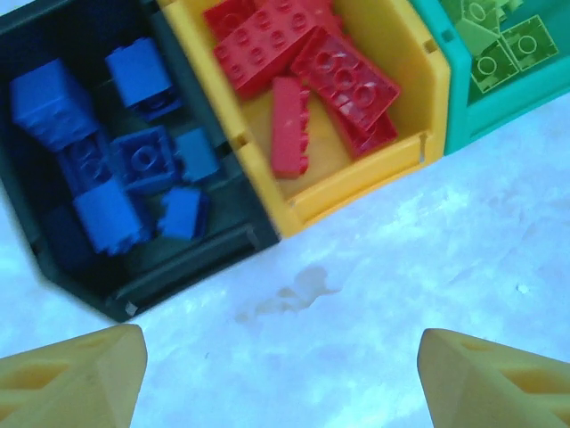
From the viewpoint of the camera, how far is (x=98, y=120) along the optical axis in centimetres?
24.8

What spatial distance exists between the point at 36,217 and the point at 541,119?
349 mm

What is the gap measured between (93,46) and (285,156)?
0.142m

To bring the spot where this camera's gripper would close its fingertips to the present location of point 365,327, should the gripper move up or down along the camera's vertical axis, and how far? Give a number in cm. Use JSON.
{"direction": "down", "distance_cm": 4.6}

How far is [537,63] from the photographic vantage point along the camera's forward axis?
0.240 meters

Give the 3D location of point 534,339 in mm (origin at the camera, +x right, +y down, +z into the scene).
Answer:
(187, 89, 253)

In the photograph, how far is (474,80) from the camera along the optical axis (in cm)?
23.8

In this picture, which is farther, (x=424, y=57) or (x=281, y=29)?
(x=281, y=29)

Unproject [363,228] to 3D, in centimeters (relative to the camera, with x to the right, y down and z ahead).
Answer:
(6.3, 0.9, 25.9)

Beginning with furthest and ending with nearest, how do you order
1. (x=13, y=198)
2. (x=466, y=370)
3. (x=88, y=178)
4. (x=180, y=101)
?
(x=180, y=101)
(x=88, y=178)
(x=13, y=198)
(x=466, y=370)

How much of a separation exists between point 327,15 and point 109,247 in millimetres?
210

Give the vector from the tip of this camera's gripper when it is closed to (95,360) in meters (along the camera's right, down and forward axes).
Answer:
(-0.038, -0.005, -0.023)

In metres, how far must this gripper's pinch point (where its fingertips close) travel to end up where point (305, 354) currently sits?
0.172

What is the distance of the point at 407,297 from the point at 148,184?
7.71 inches

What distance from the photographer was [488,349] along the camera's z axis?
0.253 feet

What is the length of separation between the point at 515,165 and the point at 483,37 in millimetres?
99

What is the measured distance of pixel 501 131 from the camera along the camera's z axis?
0.265 m

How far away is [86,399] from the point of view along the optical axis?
68mm

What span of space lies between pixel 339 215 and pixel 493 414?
200 mm

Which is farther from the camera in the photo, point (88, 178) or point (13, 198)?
point (88, 178)

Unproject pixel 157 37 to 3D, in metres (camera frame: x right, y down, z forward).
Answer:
(-0.070, -0.103, 0.200)

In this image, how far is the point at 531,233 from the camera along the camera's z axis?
25.9 centimetres

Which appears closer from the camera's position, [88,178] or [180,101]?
[88,178]

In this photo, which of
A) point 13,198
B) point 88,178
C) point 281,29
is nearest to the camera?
point 13,198

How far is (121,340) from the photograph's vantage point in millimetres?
81

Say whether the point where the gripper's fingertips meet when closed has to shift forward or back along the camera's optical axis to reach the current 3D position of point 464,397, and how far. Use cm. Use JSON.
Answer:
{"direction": "back", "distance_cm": 2.1}

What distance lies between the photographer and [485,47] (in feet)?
0.750
